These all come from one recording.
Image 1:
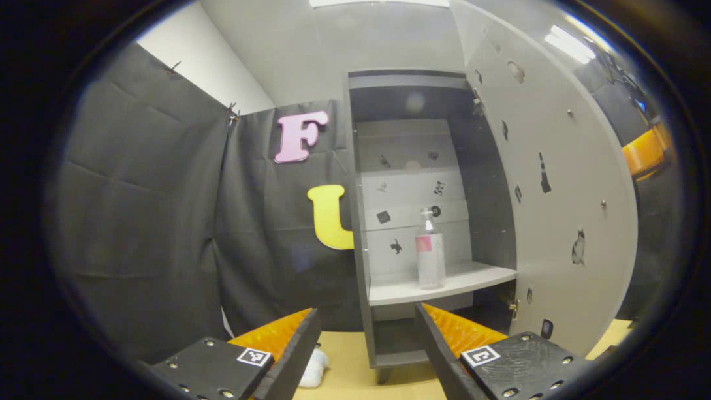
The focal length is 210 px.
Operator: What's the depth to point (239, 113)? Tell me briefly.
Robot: I'd estimate 121.1 centimeters.
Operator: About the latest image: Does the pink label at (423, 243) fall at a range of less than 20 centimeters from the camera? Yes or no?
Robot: No.
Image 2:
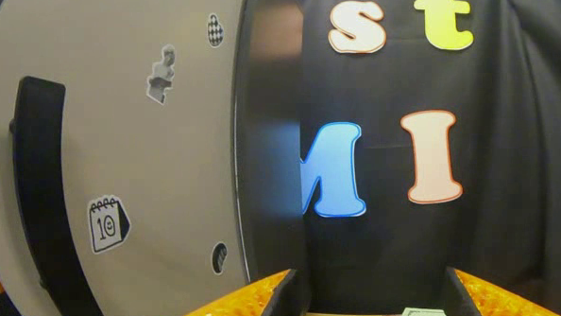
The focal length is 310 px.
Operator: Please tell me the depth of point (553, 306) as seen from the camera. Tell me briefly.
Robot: Its depth is about 45.0 centimeters.
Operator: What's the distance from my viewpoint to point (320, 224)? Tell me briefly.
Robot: About 80.9 centimeters from the camera.
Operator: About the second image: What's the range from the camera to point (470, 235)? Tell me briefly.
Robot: Close to 66.0 centimeters.
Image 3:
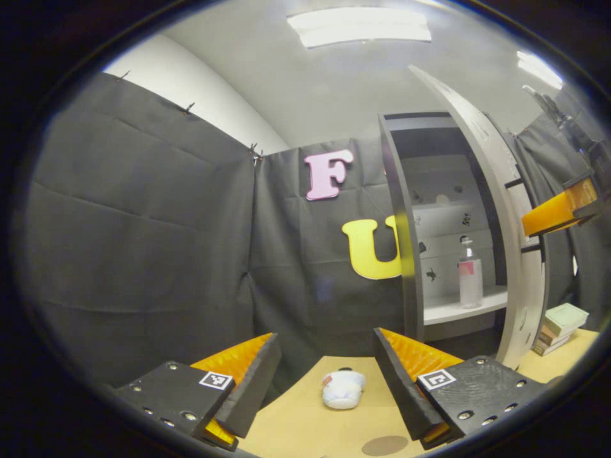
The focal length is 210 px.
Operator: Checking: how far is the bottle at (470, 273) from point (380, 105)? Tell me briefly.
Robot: ~258.5 centimeters
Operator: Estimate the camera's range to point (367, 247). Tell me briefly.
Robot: About 92.4 centimeters from the camera.
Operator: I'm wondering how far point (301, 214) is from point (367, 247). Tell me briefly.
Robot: approx 41.9 centimeters
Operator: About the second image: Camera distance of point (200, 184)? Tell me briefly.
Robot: About 32.6 centimeters from the camera.
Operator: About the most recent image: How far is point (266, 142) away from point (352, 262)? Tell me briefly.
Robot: ~215.3 centimeters
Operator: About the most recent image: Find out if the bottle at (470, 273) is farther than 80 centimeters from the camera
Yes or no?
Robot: No.
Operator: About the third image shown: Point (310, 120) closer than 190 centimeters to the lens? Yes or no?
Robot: No.
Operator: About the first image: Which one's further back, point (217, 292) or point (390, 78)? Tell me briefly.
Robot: It would be point (217, 292).
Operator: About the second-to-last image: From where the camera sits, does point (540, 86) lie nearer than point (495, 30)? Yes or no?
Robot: Yes.
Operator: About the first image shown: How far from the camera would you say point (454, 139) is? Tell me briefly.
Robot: Point (454, 139) sits about 73.5 centimeters away.
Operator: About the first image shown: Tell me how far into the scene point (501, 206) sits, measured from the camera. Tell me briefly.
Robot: It's about 45.3 centimeters away.
